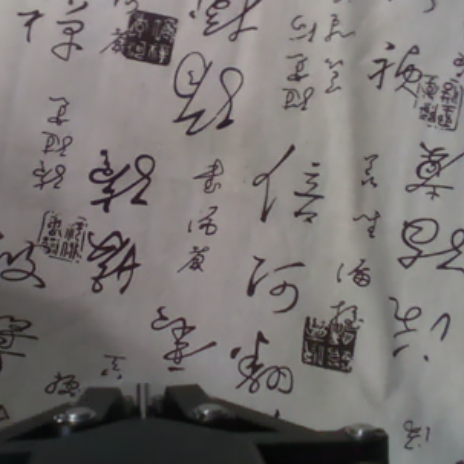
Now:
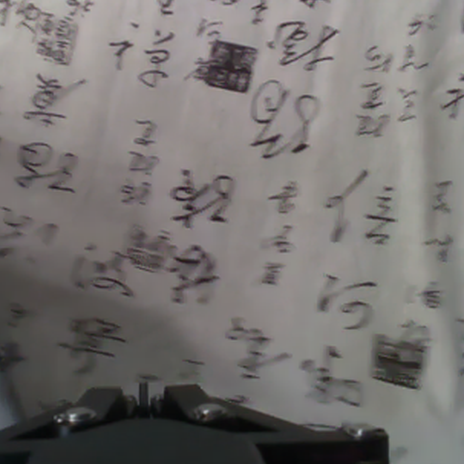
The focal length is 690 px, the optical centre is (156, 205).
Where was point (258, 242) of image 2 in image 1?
[182, 225]
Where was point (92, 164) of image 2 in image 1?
[0, 146]
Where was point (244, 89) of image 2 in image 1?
[165, 62]
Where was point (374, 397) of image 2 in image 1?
[305, 383]
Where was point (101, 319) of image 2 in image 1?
[12, 315]
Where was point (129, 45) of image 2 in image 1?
[39, 15]
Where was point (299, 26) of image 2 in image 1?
out of view
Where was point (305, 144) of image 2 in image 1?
[230, 119]
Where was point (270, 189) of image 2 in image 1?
[194, 168]
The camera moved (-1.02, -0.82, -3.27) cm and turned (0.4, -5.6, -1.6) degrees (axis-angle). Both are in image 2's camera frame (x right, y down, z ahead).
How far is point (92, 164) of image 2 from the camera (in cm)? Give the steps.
In image 1: (0, 146)
Lens distortion: small
Without the rotation = (0, 146) rotated by (-0.4, 5.6, 1.6) degrees = (71, 148)
Shift in x = 71 - 92 = -21 px
Pixels from centre = 71 - 156 = -85 px
Depth = (focal length * move right - pixels from centre * move ahead) / shift = (690 * (-1.02) - (-85) * (-3.27)) / (-21) = (-703.8 - 277.95) / (-21) = -981.75 / (-21) = 46.8 cm
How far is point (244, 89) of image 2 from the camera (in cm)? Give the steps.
In image 1: (165, 62)
Lens distortion: small
Without the rotation = (165, 62) rotated by (-0.4, 5.6, 1.6) degrees = (237, 67)
Shift in y = 67 - 89 = -22 px
Pixels from centre = 67 - 205 = -138 px
Depth = (focal length * move down - pixels from centre * move ahead) / shift = (690 * (-0.82) - (-138) * (-3.27)) / (-22) = (-565.8 - 451.26) / (-22) = -1017.06 / (-22) = 46.2 cm
